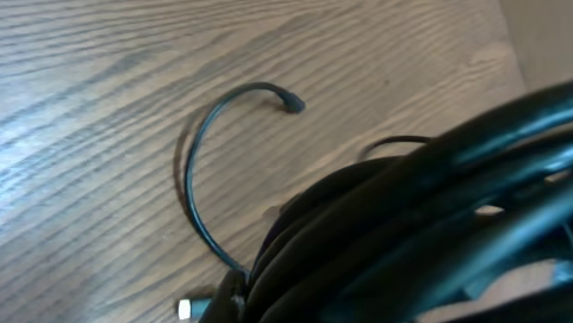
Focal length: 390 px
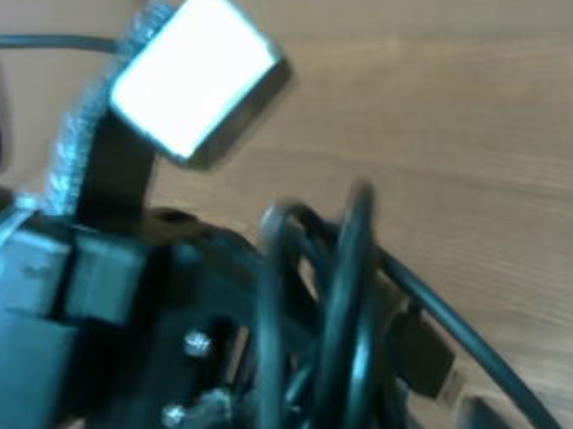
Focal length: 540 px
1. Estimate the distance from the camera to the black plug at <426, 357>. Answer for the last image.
14.7 cm
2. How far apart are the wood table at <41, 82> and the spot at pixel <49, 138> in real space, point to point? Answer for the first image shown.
2.8 cm
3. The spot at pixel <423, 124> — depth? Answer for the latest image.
45.1 cm
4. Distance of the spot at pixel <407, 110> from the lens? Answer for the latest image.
47.1 cm
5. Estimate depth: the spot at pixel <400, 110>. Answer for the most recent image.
47.8 cm
